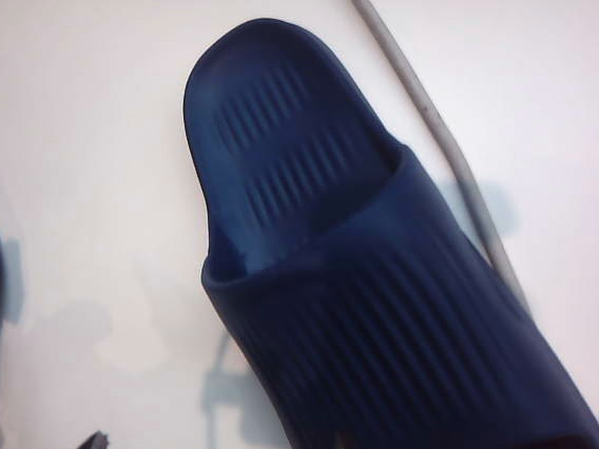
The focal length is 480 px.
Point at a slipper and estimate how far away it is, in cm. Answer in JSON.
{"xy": [382, 336], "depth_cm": 16.1}
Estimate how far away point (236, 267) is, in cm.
22.9
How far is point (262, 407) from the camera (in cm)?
24.8
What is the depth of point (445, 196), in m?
0.229
